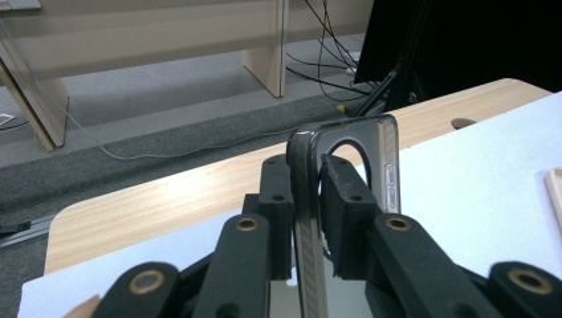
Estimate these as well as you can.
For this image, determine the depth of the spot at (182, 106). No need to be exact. Around 1709 mm.
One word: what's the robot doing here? Gripping
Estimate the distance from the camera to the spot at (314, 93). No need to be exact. 1850 mm, roughly.
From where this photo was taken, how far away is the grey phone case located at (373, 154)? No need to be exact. That's 131 mm.
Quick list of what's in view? Gripper, phone case, table, white sheet, cables, carpet
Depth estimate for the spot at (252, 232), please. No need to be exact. The camera is 67 mm from the spot at (252, 232).
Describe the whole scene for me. A black two-finger gripper is holding a dark, see-through phone case upright over a light wood table partly covered by a white sheet. Behind the table is a grey carpeted floor with loose cables, wooden furniture panels and a large black object at the upper right.
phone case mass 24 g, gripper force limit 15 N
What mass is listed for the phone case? 24 g
